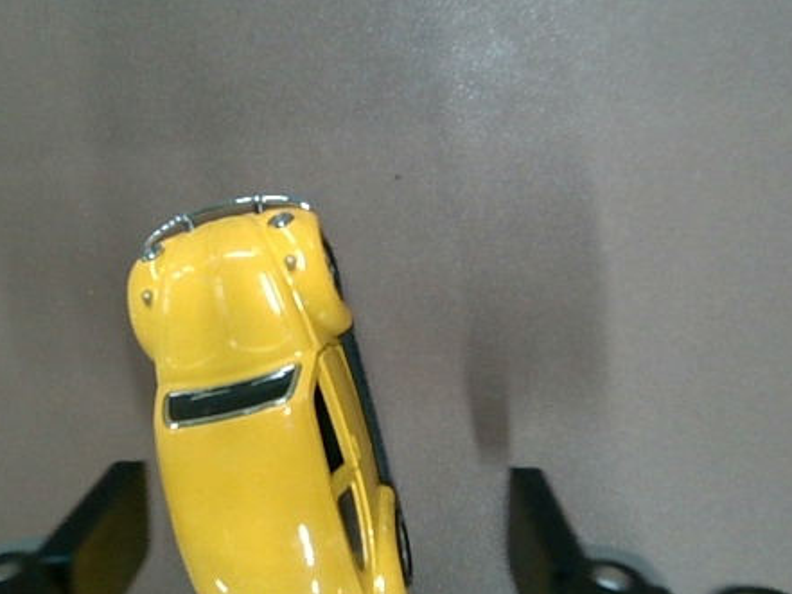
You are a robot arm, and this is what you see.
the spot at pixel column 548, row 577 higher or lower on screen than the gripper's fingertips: lower
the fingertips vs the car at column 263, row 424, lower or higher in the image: lower
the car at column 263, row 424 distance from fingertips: 38 millimetres
